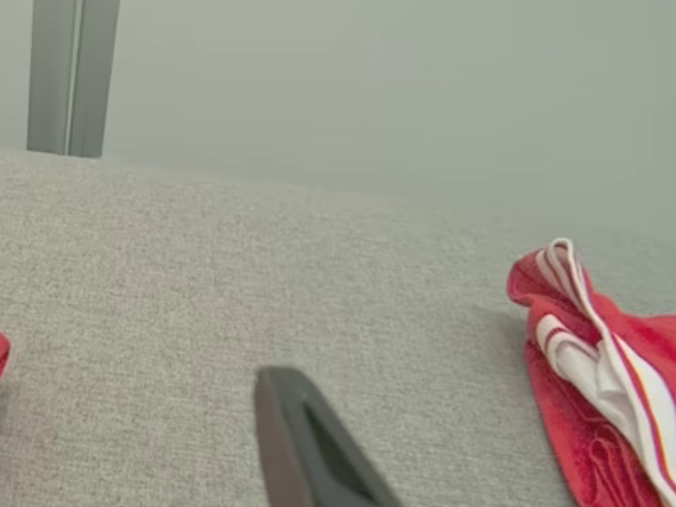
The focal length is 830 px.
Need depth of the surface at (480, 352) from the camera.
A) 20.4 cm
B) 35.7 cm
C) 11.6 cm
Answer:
B)
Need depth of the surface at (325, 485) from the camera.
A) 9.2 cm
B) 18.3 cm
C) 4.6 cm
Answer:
A)
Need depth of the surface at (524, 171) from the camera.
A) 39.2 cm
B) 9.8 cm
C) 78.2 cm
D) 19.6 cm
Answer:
C)
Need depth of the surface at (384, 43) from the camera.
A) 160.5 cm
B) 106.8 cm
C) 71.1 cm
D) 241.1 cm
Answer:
C)
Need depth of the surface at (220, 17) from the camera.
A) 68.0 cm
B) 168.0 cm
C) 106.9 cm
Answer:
A)
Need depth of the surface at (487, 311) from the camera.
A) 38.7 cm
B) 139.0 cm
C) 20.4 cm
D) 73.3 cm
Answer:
A)
